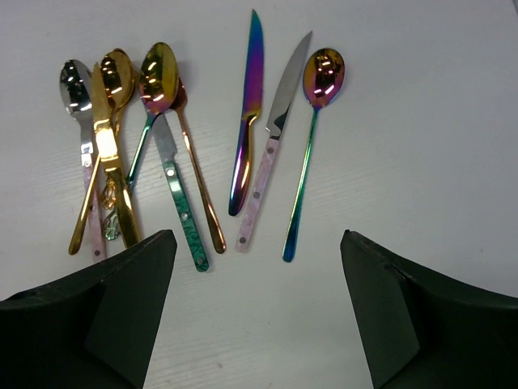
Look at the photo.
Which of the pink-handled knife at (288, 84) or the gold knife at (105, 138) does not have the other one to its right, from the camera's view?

the pink-handled knife

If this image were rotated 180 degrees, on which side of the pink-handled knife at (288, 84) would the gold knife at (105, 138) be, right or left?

right

